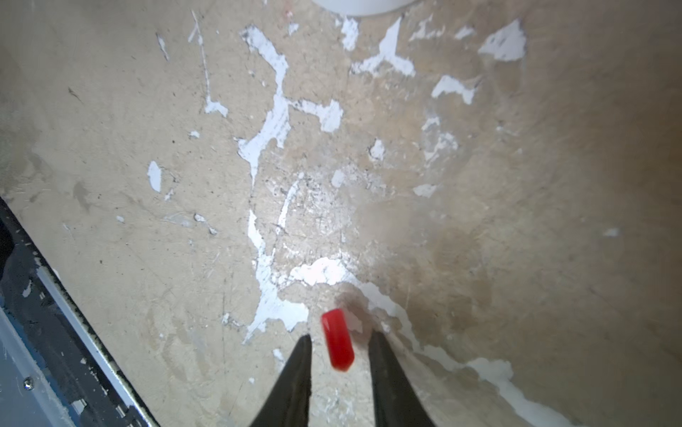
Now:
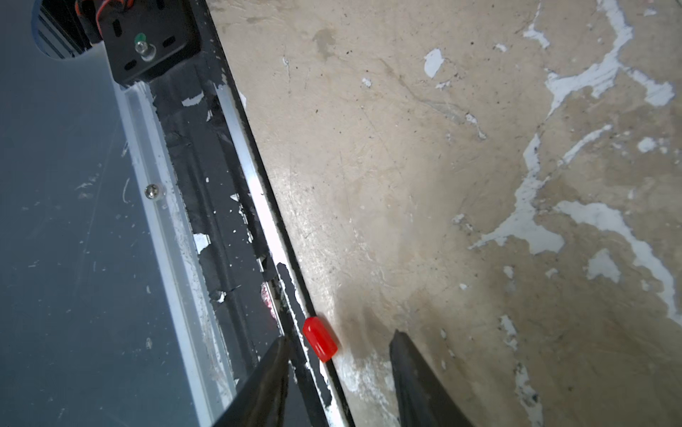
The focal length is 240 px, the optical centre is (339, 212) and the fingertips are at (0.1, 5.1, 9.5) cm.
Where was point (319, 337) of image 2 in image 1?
out of view
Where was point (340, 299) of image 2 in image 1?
[178, 421]
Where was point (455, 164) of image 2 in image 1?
[205, 268]
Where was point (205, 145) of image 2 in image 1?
[49, 325]
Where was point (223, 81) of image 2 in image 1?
[38, 264]
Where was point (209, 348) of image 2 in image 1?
out of view
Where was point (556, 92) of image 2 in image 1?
[250, 158]
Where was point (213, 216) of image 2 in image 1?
[79, 382]
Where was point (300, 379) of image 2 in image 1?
out of view
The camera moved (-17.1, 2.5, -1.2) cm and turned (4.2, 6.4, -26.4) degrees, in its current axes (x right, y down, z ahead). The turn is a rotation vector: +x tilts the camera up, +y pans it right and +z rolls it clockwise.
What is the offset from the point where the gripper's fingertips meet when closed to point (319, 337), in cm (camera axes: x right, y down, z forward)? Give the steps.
In image 1: out of view, so can't triangulate
Depth ≈ 14.1 cm
Right of the camera ≈ -1.2 cm
Down from the camera ≈ 6.8 cm
Offset = (right, down, depth) − fingertips = (-1.2, 6.8, 14.1) − (0.1, 5.1, 9.5) = (-1.3, 1.7, 4.6) cm
Between the fingers? no
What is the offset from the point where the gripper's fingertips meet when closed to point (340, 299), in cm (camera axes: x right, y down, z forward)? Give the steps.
In image 1: (178, 421)
Lens distortion: small
Without the rotation = (178, 421) rotated by (-4.2, -6.4, 26.4) degrees = (26, 360)
Disparity in x = 26 − 340 = -314 px
Pixels from centre = 26 − 339 = -313 px
Depth = (focal length × move right − pixels from centre × move ahead) / disparity = (240 × (-17.1) − (-313) × (-1.2)) / (-314) = (-4104 − 375.6) / (-314) = -4479.6 / (-314) = 14.3 cm
Right of the camera ≈ 0.1 cm
Down from the camera ≈ 4.8 cm
Offset = (right, down, depth) − fingertips = (0.1, 4.8, 14.3) − (0.1, 5.1, 9.5) = (0.0, -0.3, 4.8) cm
Between the fingers? no
